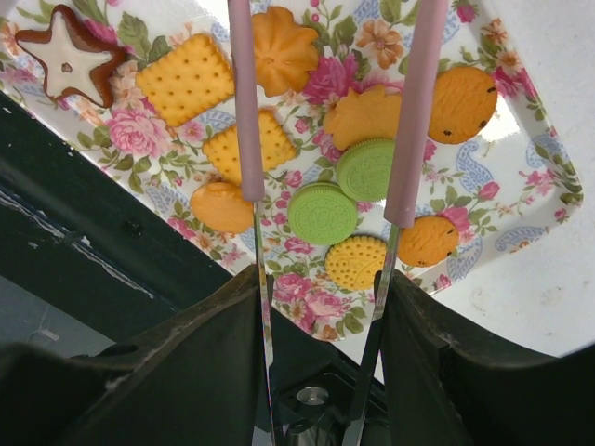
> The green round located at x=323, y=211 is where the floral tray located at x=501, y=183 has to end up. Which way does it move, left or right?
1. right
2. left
2
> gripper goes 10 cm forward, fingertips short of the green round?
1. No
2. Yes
1
